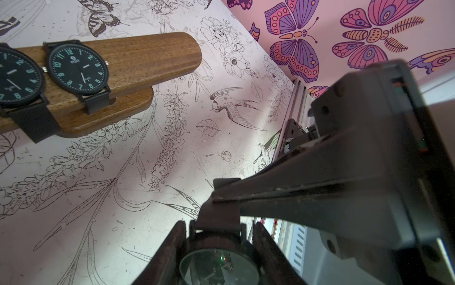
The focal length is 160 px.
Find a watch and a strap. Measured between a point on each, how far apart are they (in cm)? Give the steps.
Watch: at (76, 67), depth: about 13.7 cm
Strap: at (34, 118), depth: about 12.2 cm
Difference in the image plane: about 4.7 cm
Depth difference = 13.7 - 12.2 = 1.5 cm
Distance = sqrt(difference in the image plane^2 + depth difference^2) = sqrt(4.7^2 + 1.5^2) = 4.9 cm
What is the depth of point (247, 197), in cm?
8.5
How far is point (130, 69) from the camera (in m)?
0.172
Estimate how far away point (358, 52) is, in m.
0.449
